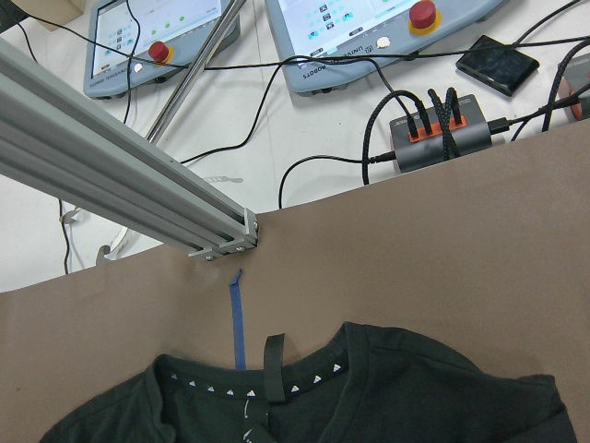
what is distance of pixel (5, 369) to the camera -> 475 mm
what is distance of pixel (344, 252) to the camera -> 364 mm
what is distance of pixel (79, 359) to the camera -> 440 mm
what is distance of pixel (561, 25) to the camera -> 463 mm
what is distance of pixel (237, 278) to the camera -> 393 mm
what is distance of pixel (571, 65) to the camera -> 424 mm
